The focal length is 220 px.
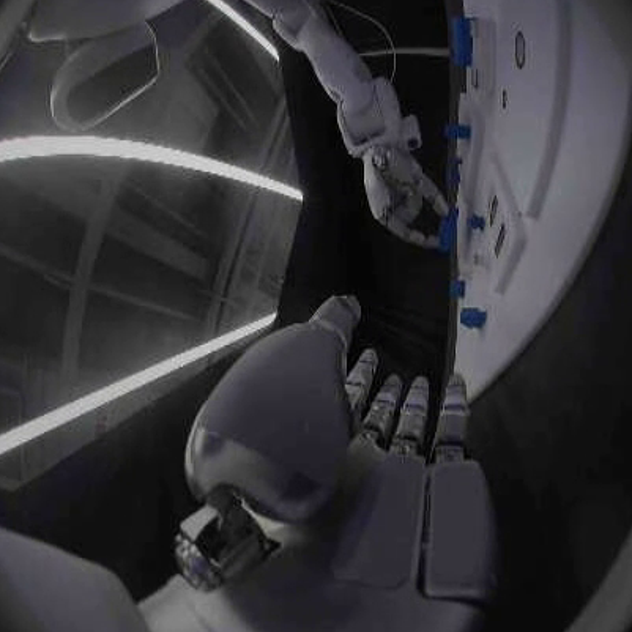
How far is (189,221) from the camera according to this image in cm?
194.7

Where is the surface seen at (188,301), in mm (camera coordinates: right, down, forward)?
(-1392, -117, 2131)

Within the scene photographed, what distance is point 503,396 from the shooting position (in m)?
0.127

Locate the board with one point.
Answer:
(561, 117)

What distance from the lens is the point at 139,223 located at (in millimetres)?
1527

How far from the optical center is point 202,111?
68.99 inches

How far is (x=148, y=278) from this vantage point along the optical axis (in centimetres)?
171.8

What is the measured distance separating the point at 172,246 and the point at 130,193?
60.9 centimetres

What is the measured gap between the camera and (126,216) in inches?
55.59

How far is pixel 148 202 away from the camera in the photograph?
155.2 centimetres

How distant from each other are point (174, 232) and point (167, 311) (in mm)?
654

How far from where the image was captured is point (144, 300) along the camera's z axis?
67.70 inches

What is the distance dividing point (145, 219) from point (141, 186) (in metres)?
0.256

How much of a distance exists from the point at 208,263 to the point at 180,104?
1.448m

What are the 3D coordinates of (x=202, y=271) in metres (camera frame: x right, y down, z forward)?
(-1.259, -0.387, 2.199)
